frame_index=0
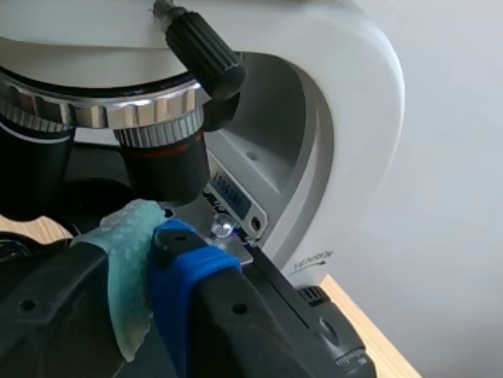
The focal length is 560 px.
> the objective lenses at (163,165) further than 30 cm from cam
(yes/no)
No.
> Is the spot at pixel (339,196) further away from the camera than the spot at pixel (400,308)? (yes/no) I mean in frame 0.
No.
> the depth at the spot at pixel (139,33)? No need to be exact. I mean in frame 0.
13 cm.
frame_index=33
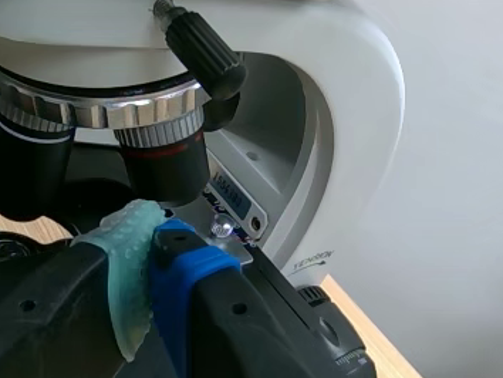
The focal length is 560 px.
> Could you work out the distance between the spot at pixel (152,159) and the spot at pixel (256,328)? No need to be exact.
10 cm.
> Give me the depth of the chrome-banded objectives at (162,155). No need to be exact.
17 cm.
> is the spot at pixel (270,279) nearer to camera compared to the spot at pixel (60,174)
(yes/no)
No.
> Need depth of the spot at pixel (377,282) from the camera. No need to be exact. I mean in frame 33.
129 cm.
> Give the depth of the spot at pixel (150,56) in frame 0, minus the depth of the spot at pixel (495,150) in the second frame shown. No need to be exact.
-96 cm.
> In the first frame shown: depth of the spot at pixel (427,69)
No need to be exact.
102 cm.
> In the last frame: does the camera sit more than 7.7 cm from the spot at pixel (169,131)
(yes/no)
Yes.
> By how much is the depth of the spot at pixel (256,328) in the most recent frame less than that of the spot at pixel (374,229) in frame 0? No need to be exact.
113 cm.
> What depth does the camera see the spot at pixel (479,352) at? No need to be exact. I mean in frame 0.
137 cm.
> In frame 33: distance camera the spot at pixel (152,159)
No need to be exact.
17 cm.
